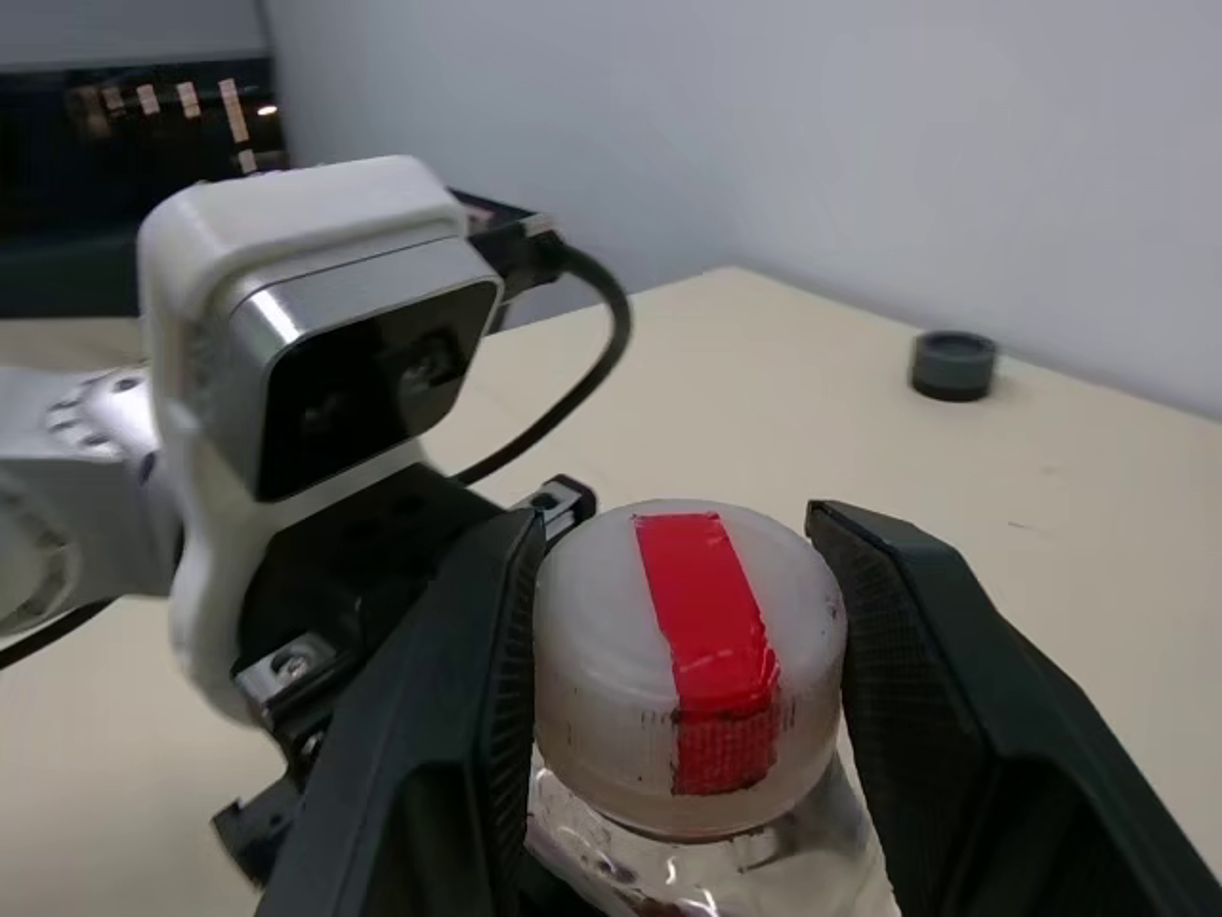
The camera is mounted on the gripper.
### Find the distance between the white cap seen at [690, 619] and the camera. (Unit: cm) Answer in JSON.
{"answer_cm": 8.1}

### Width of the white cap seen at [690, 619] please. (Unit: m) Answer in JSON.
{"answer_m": 0.033}

